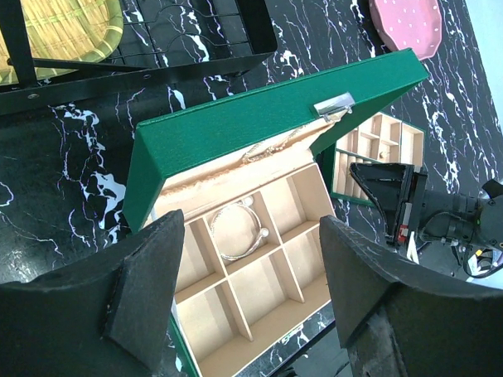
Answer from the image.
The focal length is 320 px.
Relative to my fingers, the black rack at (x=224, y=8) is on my left.
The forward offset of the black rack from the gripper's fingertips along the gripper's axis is 365 millimetres.
